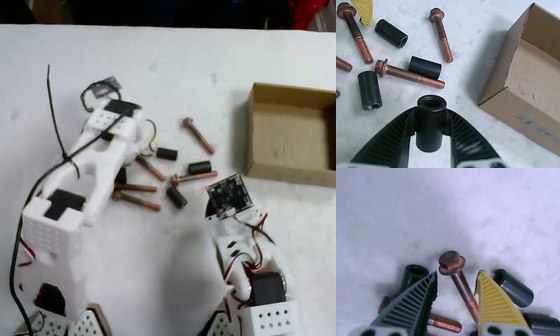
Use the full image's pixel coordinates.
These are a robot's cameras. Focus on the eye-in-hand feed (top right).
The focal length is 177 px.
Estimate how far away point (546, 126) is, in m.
0.163
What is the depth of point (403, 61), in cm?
19.7
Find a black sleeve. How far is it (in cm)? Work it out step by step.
Position in the image: (429, 130)
Opposite edges: (431, 95), (431, 152)
Size in pixels = 152 - 95 = 57 px
Actual size ≈ 4.2 cm
Depth = focal length * actual size / size in pixels = 177 * 4.2 / 57 = 13.0 cm
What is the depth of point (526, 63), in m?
0.239
